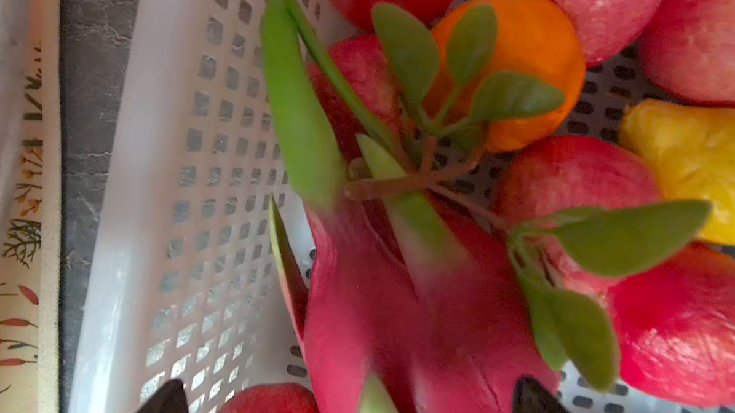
**how much left or right till im lined up with the pink dragon fruit at [412, 335]
(in cm) No need to be exact. Answer in JSON. Positive means right.**
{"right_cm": 2}

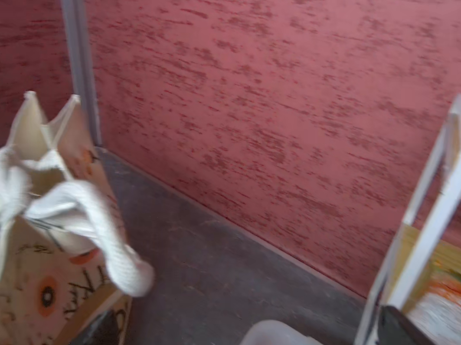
**how much left or right till im lined up with the knot at [12, 178]
(in cm) No need to be exact. Answer in JSON. Count right as positive.**
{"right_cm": -18}

